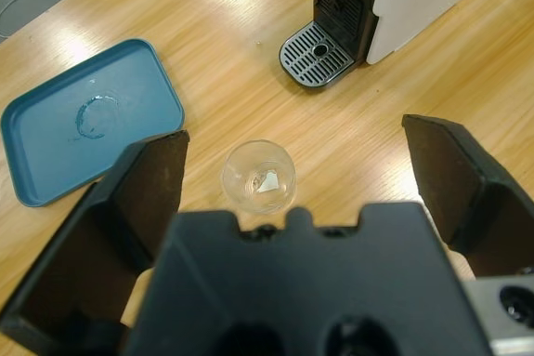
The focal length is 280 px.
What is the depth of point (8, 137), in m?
0.373
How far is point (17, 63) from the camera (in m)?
0.411
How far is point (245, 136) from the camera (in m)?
0.364
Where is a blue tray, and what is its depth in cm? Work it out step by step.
Location: (66, 130)
Endpoints: (9, 164), (166, 76)
Apparent size = √((166 - 9)² + (164 - 76)²) = 180 px
True size ≈ 23.9 cm
Distance from the camera = focal length · true size / apparent size = 280 · 23.9 / 180 = 37.2 cm
